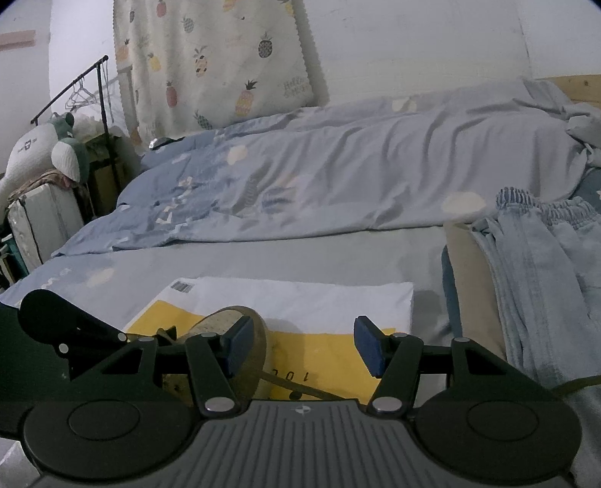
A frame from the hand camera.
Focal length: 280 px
Question: Guess how far the surface at (407,246) is from the lens. (in mm) Format: JSON
Answer: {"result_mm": 451}

Question: Which is closer to the camera if you compare the surface at (85,170) and the surface at (132,316)? Format: JSON
Answer: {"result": "surface at (132,316)"}

Question: Report the depth value at the surface at (400,264). (in mm) Format: JSON
Answer: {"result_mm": 405}

Question: which of the surface at (535,338) and the surface at (342,213) does the camera see from farther away
Format: JSON
Answer: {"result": "surface at (342,213)"}

Question: In three-dimensional space, how far apart are the surface at (342,213) and the surface at (132,316), in mm? Format: JSON
Answer: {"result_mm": 453}

Question: Could you work out the distance between the surface at (535,338) and the surface at (383,46), in mm? Format: JSON
Answer: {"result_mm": 1240}

